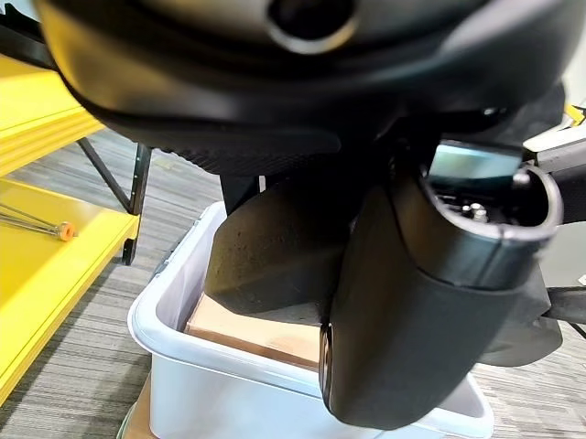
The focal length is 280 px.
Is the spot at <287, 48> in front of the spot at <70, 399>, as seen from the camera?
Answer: yes
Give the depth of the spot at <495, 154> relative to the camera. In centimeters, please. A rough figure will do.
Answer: ~6 centimeters
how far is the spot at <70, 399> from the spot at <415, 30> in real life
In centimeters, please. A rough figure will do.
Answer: ~81 centimeters
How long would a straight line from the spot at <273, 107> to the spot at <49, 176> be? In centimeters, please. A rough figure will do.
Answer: ~132 centimeters
